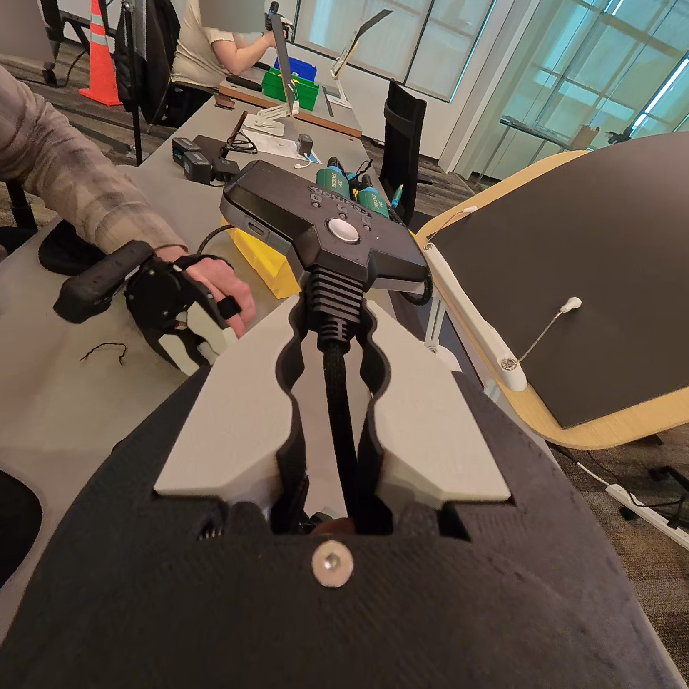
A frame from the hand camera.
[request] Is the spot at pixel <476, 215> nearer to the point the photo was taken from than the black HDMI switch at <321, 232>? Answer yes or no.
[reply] no
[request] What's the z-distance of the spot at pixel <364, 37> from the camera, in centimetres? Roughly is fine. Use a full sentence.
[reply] The spot at pixel <364, 37> has a depth from the camera of 408 centimetres.
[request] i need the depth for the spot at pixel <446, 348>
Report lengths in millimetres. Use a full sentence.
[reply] From the lens, the spot at pixel <446, 348> is about 580 millimetres away.
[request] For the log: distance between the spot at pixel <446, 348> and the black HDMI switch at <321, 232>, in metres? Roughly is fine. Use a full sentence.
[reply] The spot at pixel <446, 348> and the black HDMI switch at <321, 232> sit about 0.48 metres from each other.
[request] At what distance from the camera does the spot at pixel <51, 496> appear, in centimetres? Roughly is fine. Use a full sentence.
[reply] In camera coordinates, the spot at pixel <51, 496> has a depth of 27 centimetres.
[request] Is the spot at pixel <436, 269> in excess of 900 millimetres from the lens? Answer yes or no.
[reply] no
